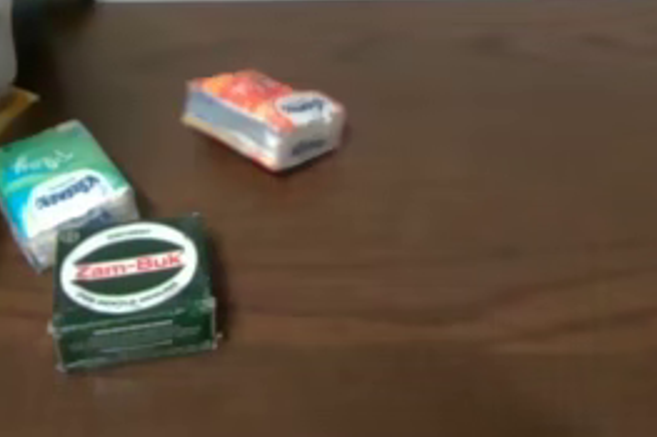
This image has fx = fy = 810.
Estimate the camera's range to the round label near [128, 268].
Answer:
326 millimetres.
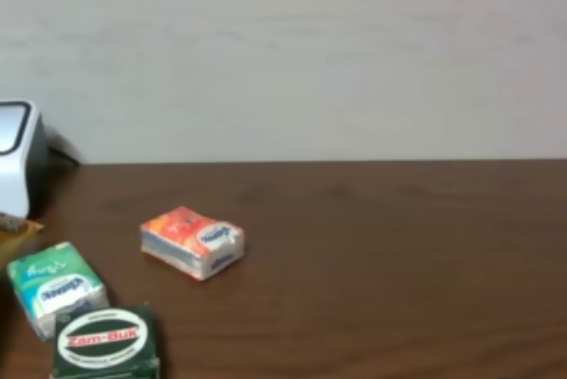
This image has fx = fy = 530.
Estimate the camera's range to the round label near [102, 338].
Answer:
326 millimetres.
